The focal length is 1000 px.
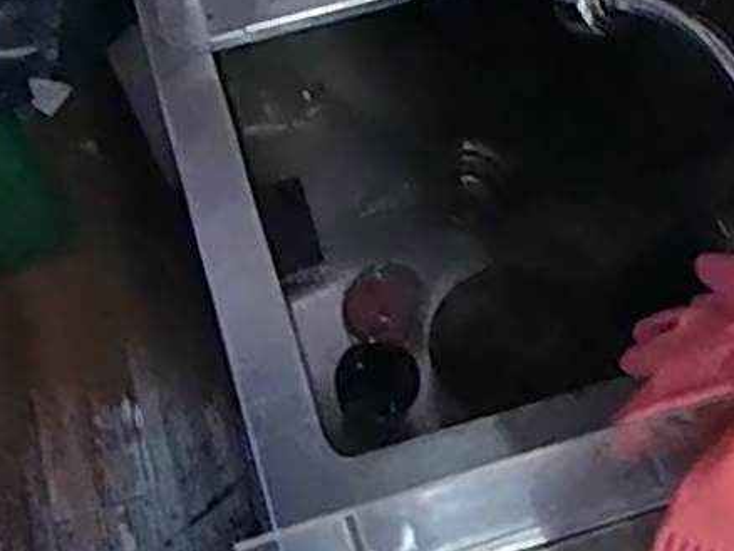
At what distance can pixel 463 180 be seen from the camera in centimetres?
114.9

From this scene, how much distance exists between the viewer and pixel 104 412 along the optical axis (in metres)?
1.571

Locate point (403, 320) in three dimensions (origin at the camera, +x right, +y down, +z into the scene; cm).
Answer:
(3.7, 4.6, 101.8)

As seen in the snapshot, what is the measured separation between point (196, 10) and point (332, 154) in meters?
0.309

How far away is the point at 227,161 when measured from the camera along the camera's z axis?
31.56 inches

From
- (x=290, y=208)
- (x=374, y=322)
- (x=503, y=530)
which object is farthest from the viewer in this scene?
(x=290, y=208)

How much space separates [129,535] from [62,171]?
65.8cm

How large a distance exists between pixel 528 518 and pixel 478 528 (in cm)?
3.5

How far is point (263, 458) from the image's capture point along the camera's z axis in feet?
2.359

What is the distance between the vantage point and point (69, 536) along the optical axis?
1.488 m

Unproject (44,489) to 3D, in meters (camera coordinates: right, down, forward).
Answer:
(-0.491, 0.327, 1.518)

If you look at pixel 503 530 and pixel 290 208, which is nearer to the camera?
pixel 503 530

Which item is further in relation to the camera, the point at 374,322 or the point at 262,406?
the point at 374,322

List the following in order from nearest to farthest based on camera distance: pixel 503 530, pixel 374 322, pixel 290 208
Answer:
pixel 503 530, pixel 374 322, pixel 290 208

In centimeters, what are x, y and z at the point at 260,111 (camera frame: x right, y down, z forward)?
(-13.7, -21.0, 129.3)

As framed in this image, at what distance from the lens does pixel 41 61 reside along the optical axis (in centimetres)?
121.7

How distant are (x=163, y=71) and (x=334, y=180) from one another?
1.055ft

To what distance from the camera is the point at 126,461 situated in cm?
153.5

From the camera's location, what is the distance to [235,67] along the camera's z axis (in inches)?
49.30

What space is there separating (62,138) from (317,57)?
2.257 feet

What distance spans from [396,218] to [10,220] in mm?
889

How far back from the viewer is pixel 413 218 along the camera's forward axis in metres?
1.153
